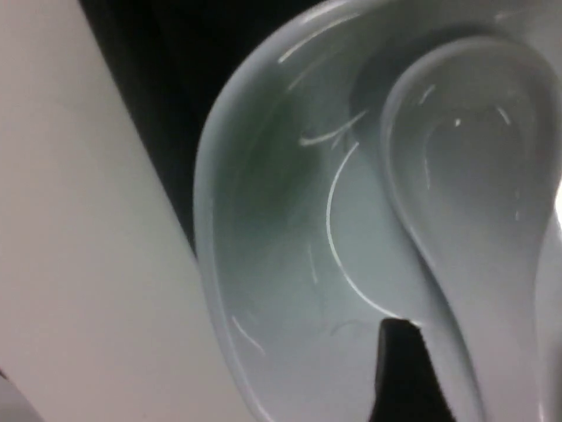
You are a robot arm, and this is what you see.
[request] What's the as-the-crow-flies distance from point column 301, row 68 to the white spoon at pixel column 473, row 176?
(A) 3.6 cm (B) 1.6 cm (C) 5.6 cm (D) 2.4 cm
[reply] C
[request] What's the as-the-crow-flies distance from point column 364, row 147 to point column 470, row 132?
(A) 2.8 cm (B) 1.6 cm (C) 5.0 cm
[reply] A
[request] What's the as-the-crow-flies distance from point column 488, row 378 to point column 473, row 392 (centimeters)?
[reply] 0.8 cm
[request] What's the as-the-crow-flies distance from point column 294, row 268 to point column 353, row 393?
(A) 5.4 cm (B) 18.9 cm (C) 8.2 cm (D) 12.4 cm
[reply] A
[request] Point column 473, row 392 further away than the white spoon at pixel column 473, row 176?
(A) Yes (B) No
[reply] A
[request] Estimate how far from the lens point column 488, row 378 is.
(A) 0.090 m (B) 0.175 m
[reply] B
